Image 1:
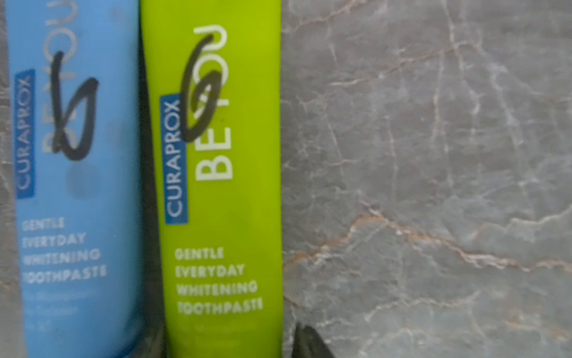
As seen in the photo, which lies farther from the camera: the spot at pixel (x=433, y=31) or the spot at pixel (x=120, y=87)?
The spot at pixel (x=433, y=31)
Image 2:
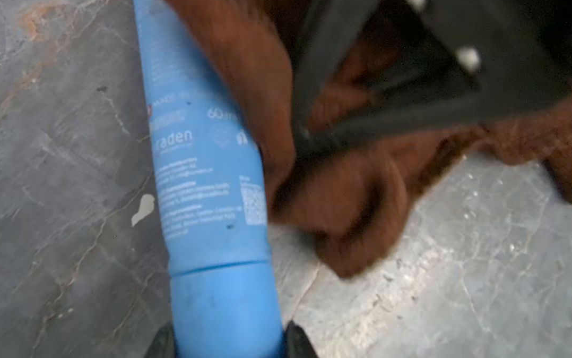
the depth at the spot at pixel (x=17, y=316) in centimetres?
Approx. 11 centimetres
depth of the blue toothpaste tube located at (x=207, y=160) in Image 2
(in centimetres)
Approx. 9 centimetres
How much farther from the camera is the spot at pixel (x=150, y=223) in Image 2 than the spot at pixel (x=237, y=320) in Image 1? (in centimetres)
4 centimetres
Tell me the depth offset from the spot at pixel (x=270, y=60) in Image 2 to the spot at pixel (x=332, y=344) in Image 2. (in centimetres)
Approx. 4 centimetres
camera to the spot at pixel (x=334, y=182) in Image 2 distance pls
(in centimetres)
Approx. 12 centimetres
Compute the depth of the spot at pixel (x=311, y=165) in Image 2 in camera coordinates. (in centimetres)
Approx. 13 centimetres
